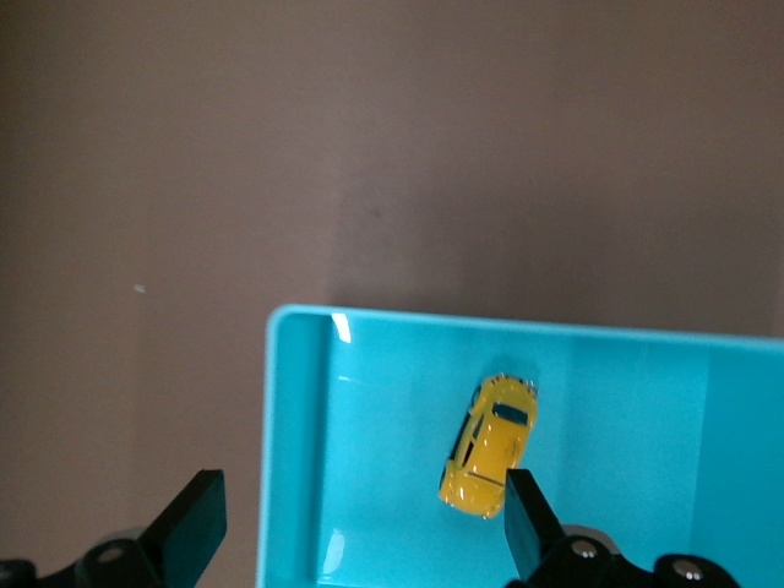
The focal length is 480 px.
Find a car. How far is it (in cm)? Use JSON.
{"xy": [499, 422], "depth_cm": 31.4}
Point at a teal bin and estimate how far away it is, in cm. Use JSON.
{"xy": [657, 441], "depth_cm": 35.9}
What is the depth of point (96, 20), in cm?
35.8
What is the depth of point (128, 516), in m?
0.378
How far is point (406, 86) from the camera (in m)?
0.353
